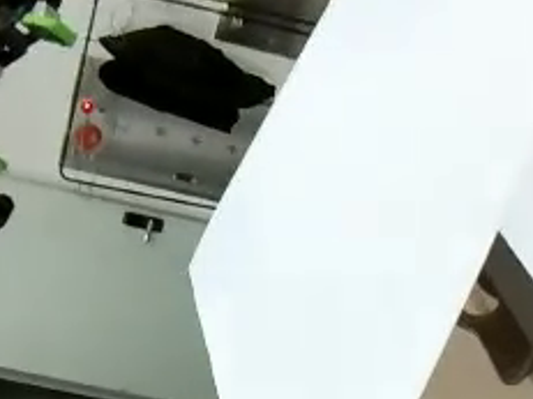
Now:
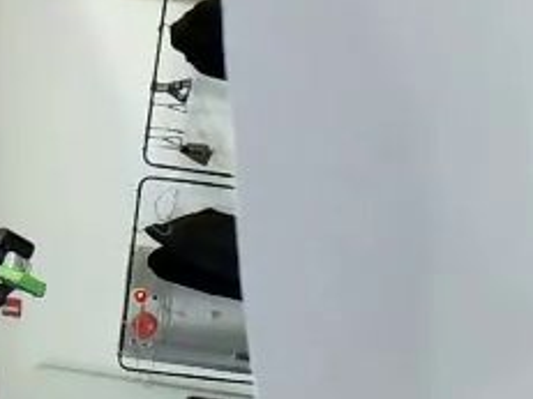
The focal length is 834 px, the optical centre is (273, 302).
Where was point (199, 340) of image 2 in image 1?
[141, 156]
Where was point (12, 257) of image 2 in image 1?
[43, 5]
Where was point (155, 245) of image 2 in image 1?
[107, 57]
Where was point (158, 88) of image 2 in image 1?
out of view
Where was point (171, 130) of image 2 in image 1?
out of view
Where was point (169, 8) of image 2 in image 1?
out of view
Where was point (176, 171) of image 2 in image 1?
out of view
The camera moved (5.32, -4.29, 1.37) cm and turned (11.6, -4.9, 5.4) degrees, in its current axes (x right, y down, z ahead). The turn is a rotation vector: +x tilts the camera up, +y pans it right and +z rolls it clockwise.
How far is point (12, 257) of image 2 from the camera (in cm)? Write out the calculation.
Match in image 1: (43, 5)
Lens distortion: too large to triangulate
Estimated depth: about 54.0 cm
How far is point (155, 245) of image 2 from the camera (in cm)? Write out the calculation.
Match in image 1: (107, 57)
Lens distortion: too large to triangulate
Estimated depth: about 436.3 cm
